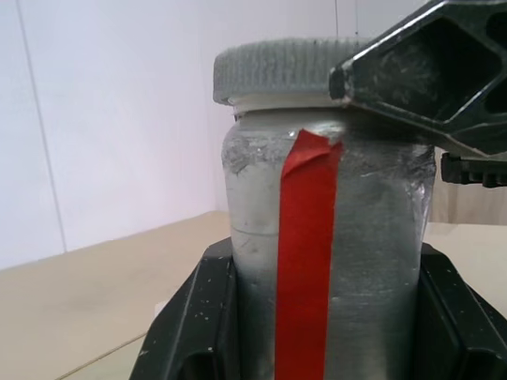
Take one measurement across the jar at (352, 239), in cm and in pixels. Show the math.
True span ≈ 3.6 cm
Opposite edges: (233, 248), (422, 235)
Span in pixels = √((422 - 233)² + (248 - 235)²) = 189 px
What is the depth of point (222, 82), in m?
0.07
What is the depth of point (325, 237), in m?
0.06
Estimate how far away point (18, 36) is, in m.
0.60
